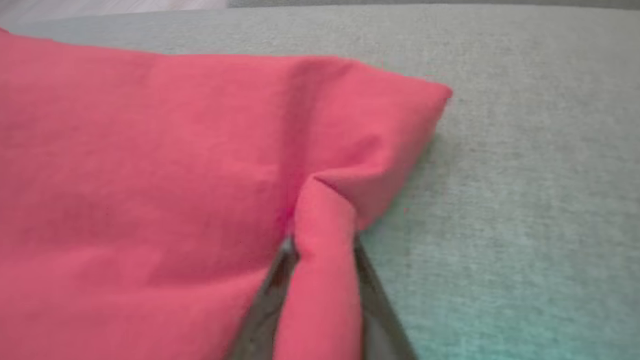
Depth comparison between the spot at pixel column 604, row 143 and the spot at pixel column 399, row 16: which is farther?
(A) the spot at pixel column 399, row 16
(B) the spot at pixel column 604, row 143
A
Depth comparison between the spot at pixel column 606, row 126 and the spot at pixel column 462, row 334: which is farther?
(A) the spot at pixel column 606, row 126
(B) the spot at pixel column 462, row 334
A
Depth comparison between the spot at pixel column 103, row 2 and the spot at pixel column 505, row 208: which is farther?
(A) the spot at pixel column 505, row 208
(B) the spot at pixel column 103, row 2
B
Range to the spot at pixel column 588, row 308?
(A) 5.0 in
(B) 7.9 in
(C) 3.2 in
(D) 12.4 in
C
